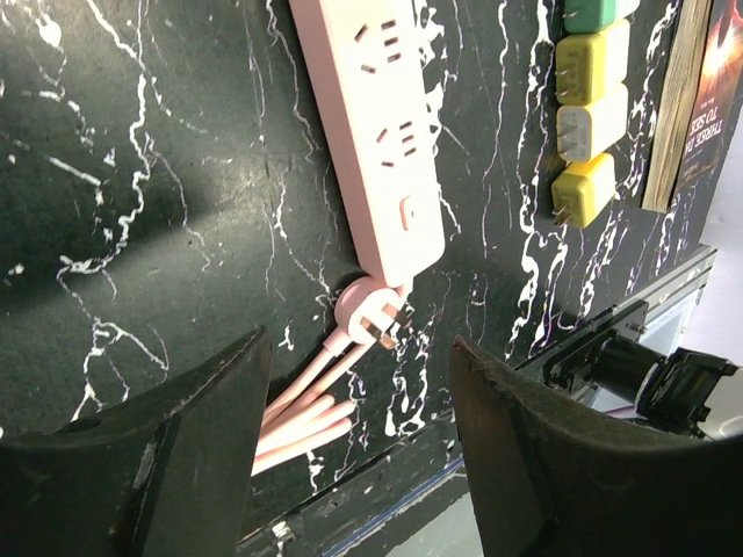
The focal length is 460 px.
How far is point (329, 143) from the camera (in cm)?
21.1
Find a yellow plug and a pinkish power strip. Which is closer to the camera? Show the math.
Yellow plug: pixel (584, 188), depth ≈ 32.7 cm
Pinkish power strip: pixel (360, 49), depth ≈ 18.1 cm
Depths: 18.1 < 32.7
Closer: pinkish power strip
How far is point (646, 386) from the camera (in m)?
0.453
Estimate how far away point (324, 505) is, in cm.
32.5
